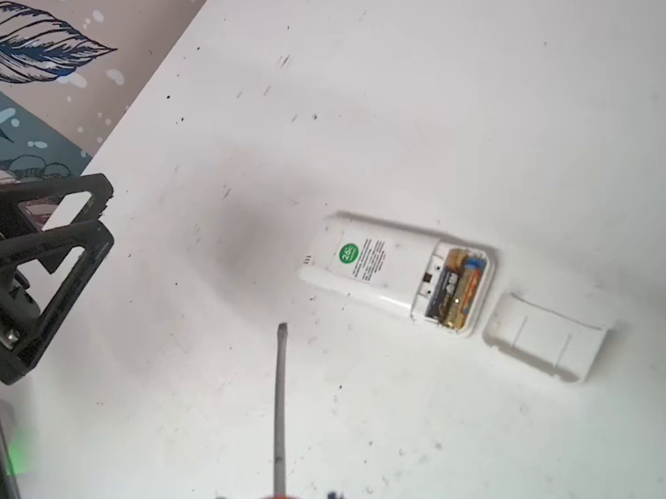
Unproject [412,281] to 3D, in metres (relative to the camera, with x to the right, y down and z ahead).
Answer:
(0.049, 0.019, 0.297)

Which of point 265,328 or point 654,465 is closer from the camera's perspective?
point 654,465

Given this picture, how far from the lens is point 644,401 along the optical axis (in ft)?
0.784

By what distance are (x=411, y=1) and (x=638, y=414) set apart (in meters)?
0.361

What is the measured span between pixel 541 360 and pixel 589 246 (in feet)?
0.227

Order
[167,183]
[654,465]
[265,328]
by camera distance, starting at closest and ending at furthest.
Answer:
1. [654,465]
2. [265,328]
3. [167,183]

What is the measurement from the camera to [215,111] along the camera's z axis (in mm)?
512

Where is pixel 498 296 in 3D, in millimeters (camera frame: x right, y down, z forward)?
(98, 27, 289)

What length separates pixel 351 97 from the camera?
0.420 meters

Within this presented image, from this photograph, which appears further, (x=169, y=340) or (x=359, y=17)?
(x=359, y=17)

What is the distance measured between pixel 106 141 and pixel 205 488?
0.475 meters

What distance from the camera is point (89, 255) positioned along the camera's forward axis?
0.740 ft

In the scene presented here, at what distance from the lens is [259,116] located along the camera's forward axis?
1.544 feet

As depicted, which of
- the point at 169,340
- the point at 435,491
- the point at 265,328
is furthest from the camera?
the point at 169,340

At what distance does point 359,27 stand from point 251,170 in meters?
0.167

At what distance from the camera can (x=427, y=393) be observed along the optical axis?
28.2 centimetres

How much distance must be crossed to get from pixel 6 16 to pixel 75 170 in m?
0.206

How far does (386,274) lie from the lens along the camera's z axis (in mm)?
307

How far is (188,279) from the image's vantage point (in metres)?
0.417

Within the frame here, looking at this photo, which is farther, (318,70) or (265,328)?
(318,70)

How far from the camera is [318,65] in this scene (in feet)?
1.507

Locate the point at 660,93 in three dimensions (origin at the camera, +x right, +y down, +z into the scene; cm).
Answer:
(19.4, -8.8, 30.1)

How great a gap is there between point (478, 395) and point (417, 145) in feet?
0.596
